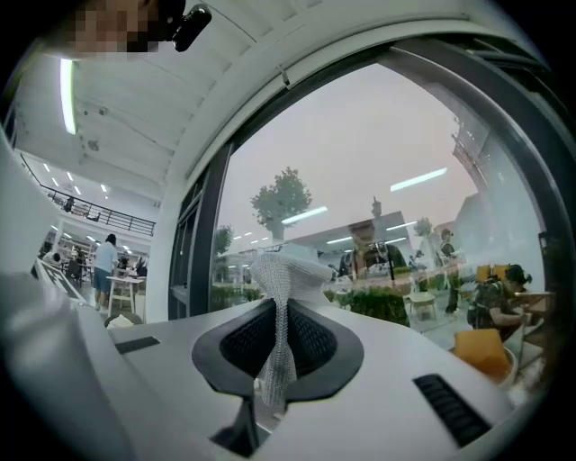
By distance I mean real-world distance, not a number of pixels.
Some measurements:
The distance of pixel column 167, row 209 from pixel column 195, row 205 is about 0.762 m.
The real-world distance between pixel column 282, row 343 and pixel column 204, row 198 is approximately 1.046 m.
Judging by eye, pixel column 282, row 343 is 0.082 m from the camera.
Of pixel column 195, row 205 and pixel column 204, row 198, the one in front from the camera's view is pixel column 204, row 198.
